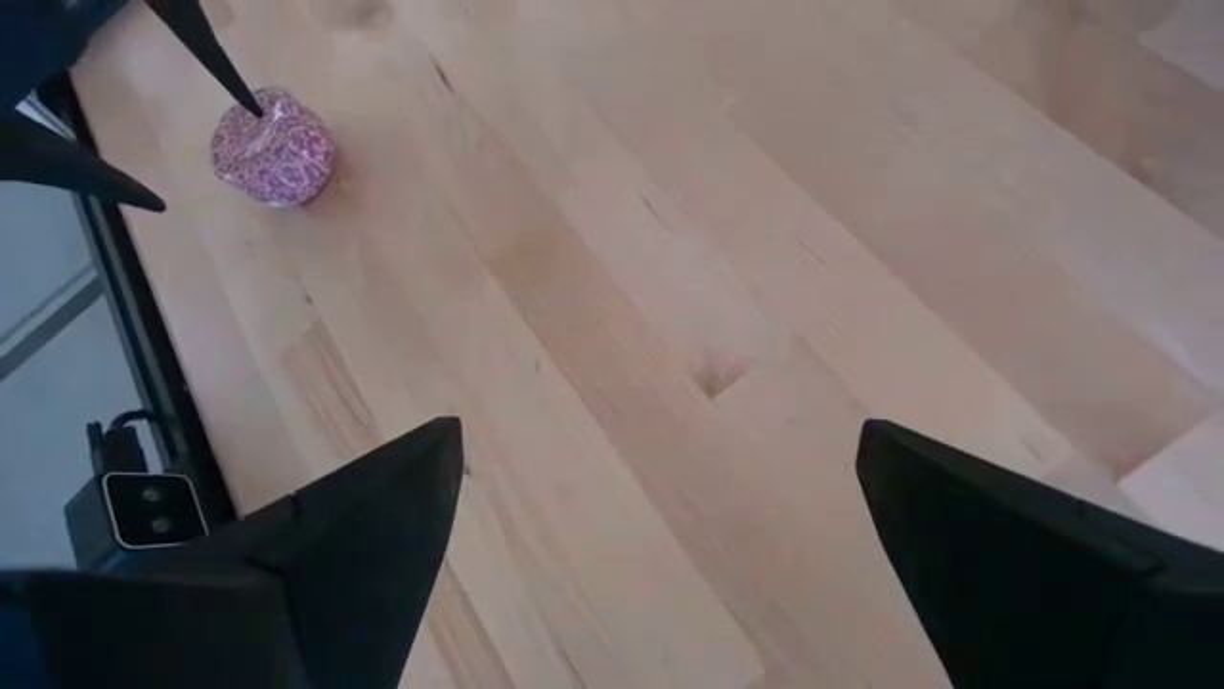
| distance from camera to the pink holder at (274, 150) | 33.8 centimetres |
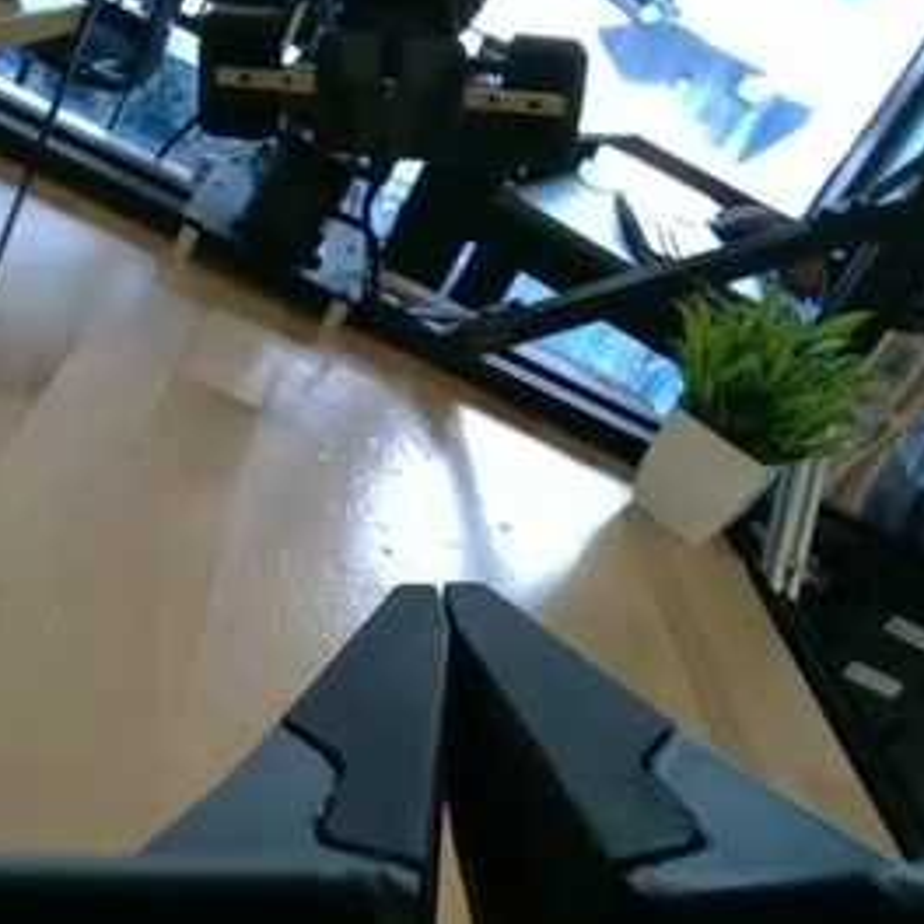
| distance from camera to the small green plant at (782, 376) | 66.0 centimetres |
